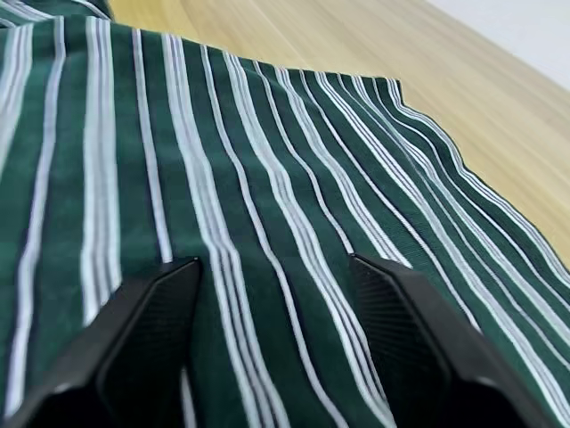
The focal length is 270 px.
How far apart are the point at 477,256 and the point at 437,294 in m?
0.107

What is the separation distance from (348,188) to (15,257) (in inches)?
5.52

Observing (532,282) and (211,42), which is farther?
(211,42)

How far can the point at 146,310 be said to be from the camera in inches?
2.54

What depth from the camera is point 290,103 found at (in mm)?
181

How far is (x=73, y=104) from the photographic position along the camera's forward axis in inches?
4.60

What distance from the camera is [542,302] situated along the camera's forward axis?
14.0 cm

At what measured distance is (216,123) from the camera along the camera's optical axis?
145 millimetres

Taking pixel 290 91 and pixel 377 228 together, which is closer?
pixel 377 228

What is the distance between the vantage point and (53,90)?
11.8cm

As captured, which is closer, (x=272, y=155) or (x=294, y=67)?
(x=272, y=155)

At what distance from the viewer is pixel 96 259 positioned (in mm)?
91

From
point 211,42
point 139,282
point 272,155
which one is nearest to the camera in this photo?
point 139,282

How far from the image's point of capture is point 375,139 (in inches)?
7.28

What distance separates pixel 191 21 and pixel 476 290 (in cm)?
27.1

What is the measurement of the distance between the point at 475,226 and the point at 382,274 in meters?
0.124

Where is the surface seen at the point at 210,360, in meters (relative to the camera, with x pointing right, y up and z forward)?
(-0.024, -0.041, 0.086)

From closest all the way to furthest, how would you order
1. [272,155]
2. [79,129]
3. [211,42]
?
[79,129]
[272,155]
[211,42]

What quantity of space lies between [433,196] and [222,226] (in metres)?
0.132

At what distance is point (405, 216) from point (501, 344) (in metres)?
0.071

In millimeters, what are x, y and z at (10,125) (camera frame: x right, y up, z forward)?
(-110, 42, 106)

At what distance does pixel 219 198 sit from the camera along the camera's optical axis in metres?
0.119

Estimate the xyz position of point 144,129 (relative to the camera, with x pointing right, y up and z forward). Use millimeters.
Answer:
(-64, 45, 123)
